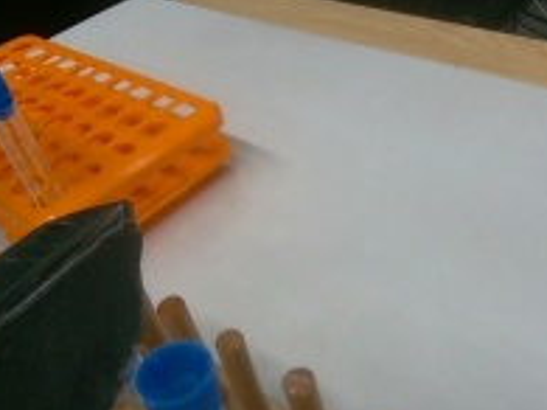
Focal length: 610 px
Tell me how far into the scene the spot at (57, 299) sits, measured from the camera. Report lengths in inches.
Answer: Approximately 3 in.
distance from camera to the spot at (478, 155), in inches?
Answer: The spot at (478, 155) sits about 14 in away.
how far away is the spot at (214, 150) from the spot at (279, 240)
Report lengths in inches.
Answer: Roughly 3 in.
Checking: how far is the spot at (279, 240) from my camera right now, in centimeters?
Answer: I'd estimate 34 cm.
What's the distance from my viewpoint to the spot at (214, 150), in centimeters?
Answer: I'd say 38 cm.
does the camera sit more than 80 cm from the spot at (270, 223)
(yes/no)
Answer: No.
